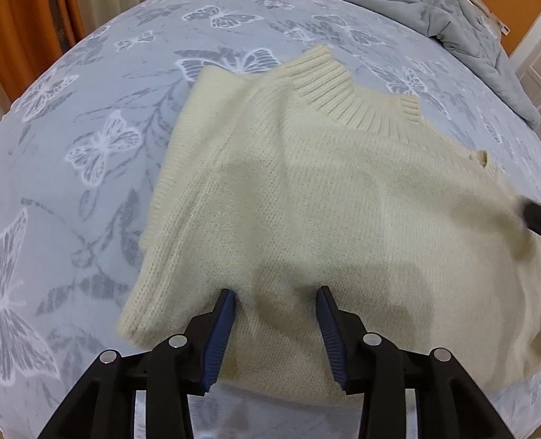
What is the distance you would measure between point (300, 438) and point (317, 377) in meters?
0.04

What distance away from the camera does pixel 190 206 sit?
125 millimetres

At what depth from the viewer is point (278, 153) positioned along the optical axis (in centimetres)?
15.1

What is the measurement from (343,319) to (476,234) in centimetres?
17.9

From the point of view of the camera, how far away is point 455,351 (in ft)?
0.43

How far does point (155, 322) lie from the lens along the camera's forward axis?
10.2cm

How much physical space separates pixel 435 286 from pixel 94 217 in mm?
245

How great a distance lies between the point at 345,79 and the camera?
197 mm

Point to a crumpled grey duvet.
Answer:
(434, 21)

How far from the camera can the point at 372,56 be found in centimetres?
31.3

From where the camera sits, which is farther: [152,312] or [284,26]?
[284,26]

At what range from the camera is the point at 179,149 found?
15.1 cm

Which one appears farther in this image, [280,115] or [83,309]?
[280,115]

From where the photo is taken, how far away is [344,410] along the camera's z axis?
4.39 inches

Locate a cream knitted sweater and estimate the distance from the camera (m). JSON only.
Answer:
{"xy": [315, 196], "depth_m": 0.151}

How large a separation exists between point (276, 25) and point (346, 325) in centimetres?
41.2

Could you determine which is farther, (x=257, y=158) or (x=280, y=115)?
(x=280, y=115)

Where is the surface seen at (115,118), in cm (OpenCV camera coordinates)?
(-13.6, -9.1, 17.1)

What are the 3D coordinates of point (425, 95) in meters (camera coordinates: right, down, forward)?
(0.248, -0.205, 0.299)
